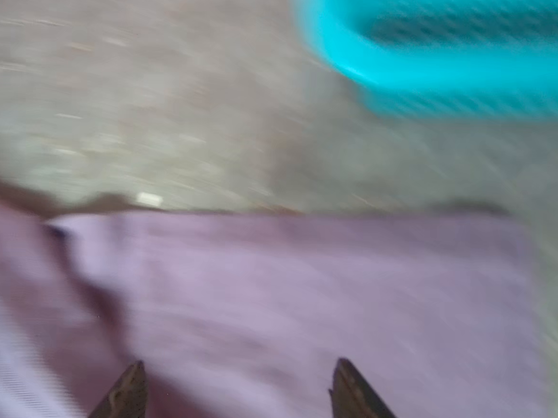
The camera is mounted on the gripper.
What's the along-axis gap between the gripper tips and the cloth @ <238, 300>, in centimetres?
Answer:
The gripper's remaining advance to be level with the cloth @ <238, 300> is 9.6 centimetres.
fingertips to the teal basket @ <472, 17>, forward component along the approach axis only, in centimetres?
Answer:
The teal basket @ <472, 17> lies ahead of the gripper tips, along the gripper axis, by 17.3 centimetres.
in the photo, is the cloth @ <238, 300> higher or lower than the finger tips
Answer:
In the photo, the cloth @ <238, 300> appears higher than the finger tips.
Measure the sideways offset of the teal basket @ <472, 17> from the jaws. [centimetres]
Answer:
To be in line with the teal basket @ <472, 17>, the fingertips should slide 15.7 centimetres right.
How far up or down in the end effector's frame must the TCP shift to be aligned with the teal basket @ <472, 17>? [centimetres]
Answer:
In the end effector's frame, the vertical correction needed to align with the teal basket @ <472, 17> is 9.1 centimetres up.
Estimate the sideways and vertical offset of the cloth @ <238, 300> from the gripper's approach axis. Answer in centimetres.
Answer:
To center the cloth @ <238, 300> on the tool axis, the gripper moves 0.4 centimetres right and 6.1 centimetres down.
